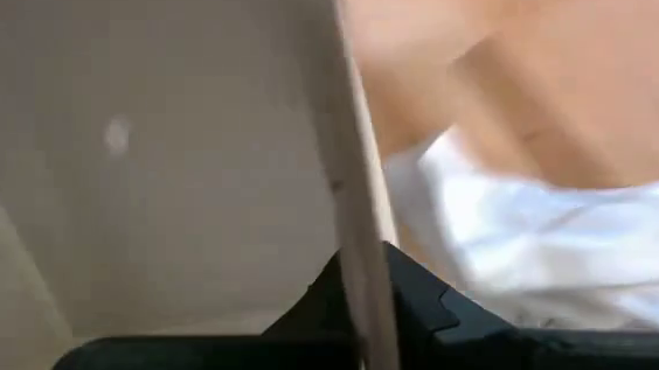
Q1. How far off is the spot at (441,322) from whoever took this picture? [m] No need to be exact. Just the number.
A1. 0.06

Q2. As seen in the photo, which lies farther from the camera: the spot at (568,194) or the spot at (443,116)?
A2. spot at (443,116)

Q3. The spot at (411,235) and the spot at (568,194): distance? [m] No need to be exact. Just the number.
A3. 0.14

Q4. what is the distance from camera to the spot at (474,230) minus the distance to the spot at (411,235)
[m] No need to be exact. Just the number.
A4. -0.08

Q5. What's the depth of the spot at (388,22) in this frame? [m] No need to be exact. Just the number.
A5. 0.38

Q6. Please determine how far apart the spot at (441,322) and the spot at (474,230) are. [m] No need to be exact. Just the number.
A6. 0.26

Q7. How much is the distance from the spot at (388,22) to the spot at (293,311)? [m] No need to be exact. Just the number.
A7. 0.38

